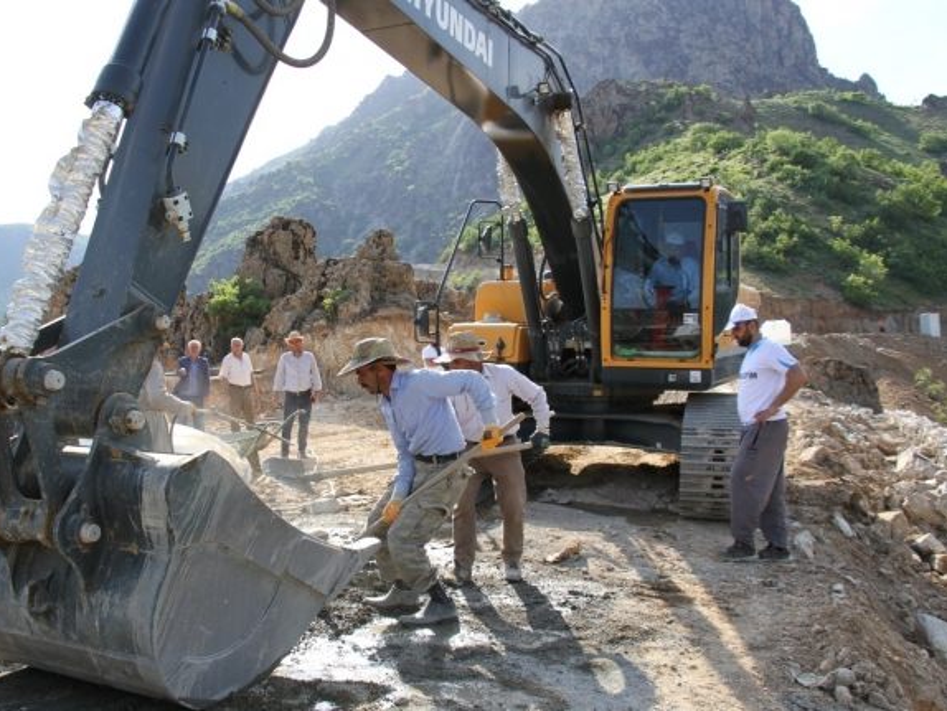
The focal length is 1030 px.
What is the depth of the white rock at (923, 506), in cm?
921.1
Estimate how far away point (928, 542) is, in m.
8.320
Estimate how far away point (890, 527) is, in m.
8.586
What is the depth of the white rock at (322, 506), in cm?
850.0
